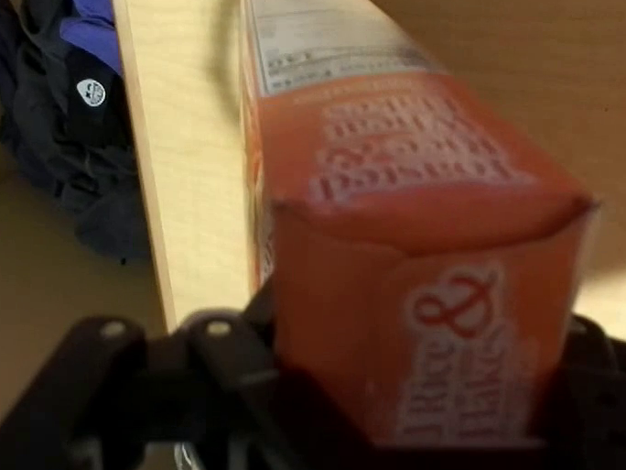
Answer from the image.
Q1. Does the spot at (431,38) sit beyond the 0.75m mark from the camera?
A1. nope

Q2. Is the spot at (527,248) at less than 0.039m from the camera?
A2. nope

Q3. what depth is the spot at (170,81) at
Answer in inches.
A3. about 17.1in

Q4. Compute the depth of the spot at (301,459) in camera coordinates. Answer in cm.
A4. about 8.5cm

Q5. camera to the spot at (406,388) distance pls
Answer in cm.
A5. about 9.7cm

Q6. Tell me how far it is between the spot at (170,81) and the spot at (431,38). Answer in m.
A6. about 0.185m

